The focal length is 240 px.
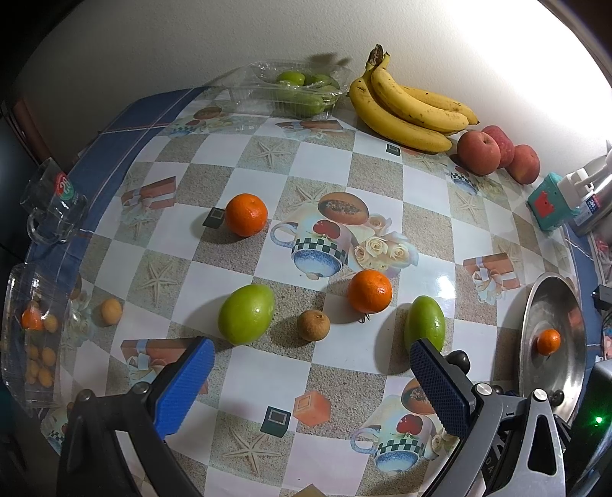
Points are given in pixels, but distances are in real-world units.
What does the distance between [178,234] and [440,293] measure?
0.897 ft

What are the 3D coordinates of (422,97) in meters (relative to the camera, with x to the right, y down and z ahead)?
(0.168, -0.257, 0.252)

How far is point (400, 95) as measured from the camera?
235 millimetres

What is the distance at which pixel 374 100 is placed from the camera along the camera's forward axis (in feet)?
0.848

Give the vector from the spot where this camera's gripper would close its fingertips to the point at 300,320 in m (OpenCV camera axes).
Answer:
(-0.007, 0.004, 0.044)

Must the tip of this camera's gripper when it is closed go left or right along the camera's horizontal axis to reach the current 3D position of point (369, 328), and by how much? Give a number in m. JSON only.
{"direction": "right", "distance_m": 0.051}

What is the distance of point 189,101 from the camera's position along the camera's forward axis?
32.8cm

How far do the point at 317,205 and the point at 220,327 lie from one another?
0.150m

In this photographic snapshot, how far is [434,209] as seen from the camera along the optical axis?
242mm

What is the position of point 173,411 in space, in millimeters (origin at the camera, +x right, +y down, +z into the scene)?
(-51, 53, 65)

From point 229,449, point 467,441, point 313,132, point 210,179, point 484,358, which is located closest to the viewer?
point 467,441

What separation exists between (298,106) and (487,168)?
29.5 centimetres

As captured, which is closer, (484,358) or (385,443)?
(385,443)

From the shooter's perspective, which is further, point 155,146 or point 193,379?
point 155,146

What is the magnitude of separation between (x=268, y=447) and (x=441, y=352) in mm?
175

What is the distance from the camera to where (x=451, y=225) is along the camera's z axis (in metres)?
0.236

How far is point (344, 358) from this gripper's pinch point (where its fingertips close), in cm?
7.0

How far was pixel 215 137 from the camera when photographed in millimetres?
269

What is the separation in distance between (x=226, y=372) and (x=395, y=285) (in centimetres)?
16.8

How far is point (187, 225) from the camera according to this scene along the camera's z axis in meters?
0.221

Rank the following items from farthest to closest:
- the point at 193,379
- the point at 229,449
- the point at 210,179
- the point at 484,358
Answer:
the point at 210,179 → the point at 484,358 → the point at 229,449 → the point at 193,379

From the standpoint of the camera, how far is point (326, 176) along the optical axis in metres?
0.249

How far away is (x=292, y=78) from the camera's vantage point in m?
0.299

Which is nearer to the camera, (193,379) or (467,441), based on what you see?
(467,441)

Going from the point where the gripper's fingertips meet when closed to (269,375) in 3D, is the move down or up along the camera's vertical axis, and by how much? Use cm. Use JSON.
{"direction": "down", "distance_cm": 5.1}

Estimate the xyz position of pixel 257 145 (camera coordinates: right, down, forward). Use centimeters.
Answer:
(-6.6, -15.6, 26.3)

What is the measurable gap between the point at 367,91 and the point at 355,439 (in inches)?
15.96
